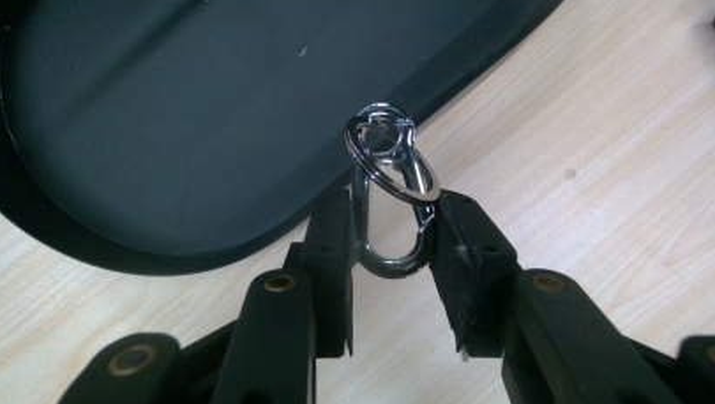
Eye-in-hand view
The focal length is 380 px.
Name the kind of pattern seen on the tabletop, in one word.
Woodgrain
checking depth order, the surface at (329, 291) or the surface at (507, 89) nearer the camera?
The surface at (329, 291).
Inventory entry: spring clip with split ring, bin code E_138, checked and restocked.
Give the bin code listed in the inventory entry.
Bin code E_138
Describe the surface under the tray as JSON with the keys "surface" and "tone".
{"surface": "tabletop", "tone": "light"}
What distance is the small silver clip at (389, 217) from the camera at? [m] A rough figure will do.
0.20m.
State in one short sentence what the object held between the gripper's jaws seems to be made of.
It seems to be made of shiny metal.
